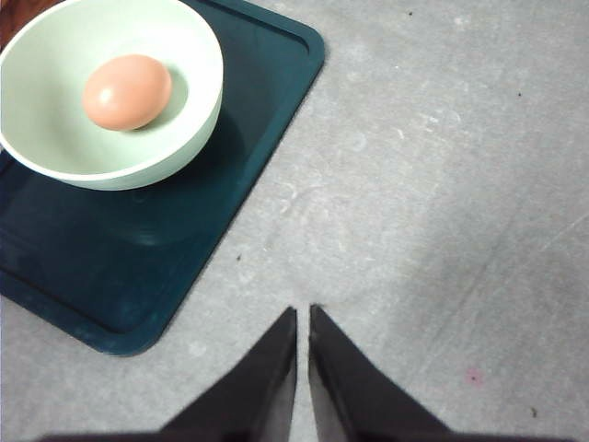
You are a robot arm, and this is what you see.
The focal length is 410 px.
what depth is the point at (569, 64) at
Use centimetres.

32.0 centimetres

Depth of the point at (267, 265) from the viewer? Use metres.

0.267 metres

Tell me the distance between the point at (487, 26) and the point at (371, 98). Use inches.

4.6 inches

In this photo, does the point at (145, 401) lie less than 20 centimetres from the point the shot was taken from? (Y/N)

N

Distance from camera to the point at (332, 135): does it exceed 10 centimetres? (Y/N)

Y

